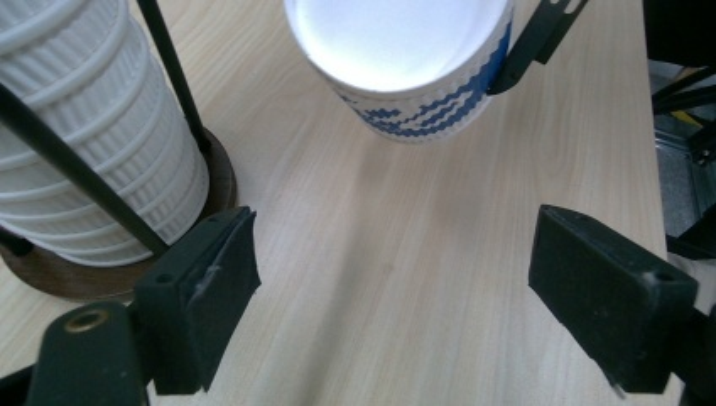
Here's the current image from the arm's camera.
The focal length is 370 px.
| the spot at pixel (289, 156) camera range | 0.218 meters |
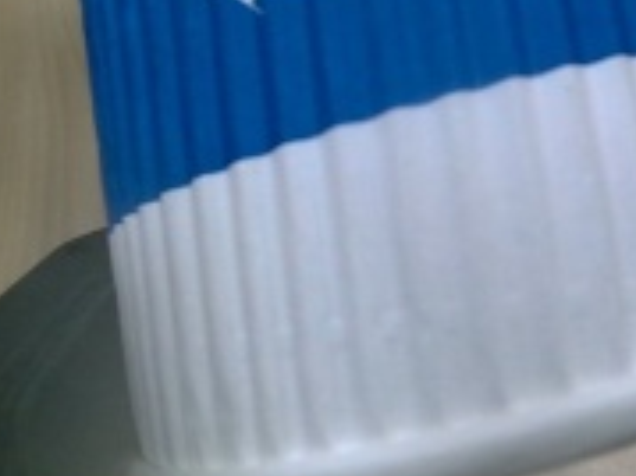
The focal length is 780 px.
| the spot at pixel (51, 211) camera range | 0.235 meters |
